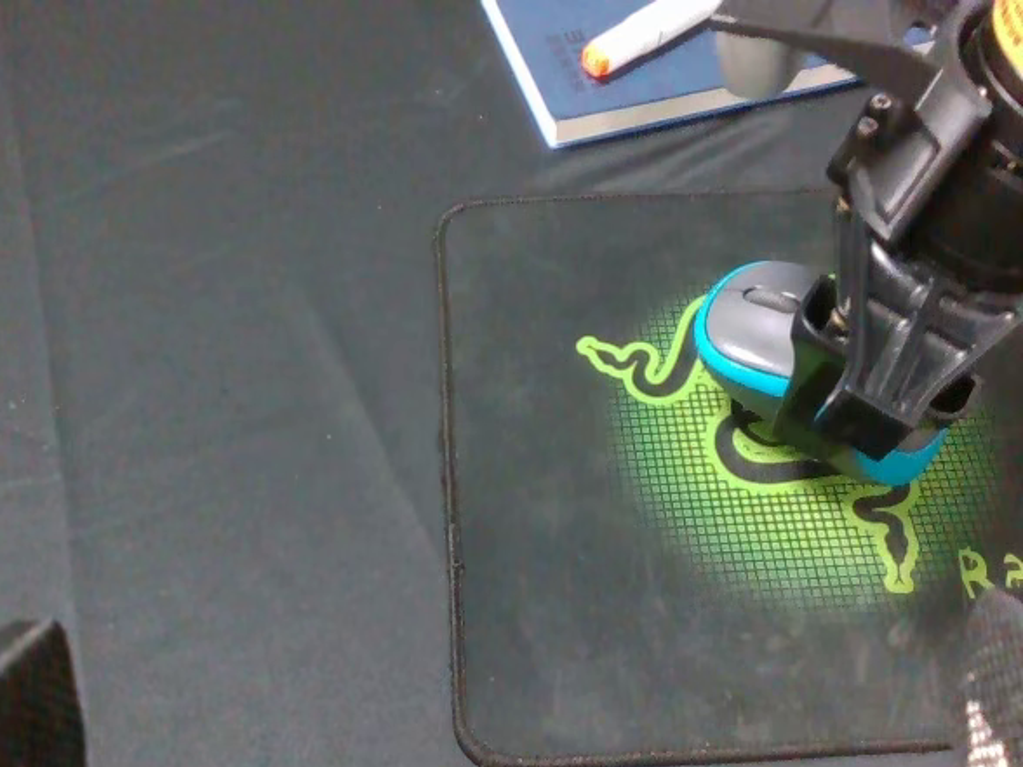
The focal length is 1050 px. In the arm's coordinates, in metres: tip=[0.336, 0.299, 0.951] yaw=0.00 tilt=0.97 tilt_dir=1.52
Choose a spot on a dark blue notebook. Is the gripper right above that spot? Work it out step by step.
Dark blue notebook: pixel (606, 96)
Where the gripper would land: below the image
Error right in the image ≈ 0.072 m
Error up in the image ≈ 0.339 m
Image right, in the arm's axes = (cos(yaw), sin(yaw)) = (cos(0.00), sin(0.00)) = (1.000, 0.000)
Image up, in the arm's axes = (-sin(yaw), cos(yaw)) = (0.000, 1.000)
Move = error right × image right + error up × image up = 0.072 × (1.000, 0.000) + 0.339 × (0.000, 1.000) = (0.072, 0.339) m
New position = tip + move = (0.336, 0.299) + (0.072, 0.339) = (0.408, 0.638) m
Length of the move = √(0.072² + 0.339²) = 0.347 m
Lined up (within 0.02 m)? 0.347 ≥ 0.02, so no
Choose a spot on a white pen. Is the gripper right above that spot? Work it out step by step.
White pen: pixel (649, 32)
Where the gripper would land: below the image
Error right in the image ≈ 0.093 m
Error up in the image ≈ 0.370 m
Image right, in the arm's axes = (cos(yaw), sin(yaw)) = (cos(0.00), sin(0.00)) = (1.000, 0.000)
Image up, in the arm's axes = (-sin(yaw), cos(yaw)) = (0.000, 1.000)
Move = error right × image right + error up × image up = 0.093 × (1.000, 0.000) + 0.370 × (0.000, 1.000) = (0.093, 0.370) m
New position = tip + move = (0.336, 0.299) + (0.093, 0.370) = (0.429, 0.669) m
Length of the move = √(0.093² + 0.370²) = 0.382 m
Lined up (within 0.02 m)? 0.382 ≥ 0.02, so no
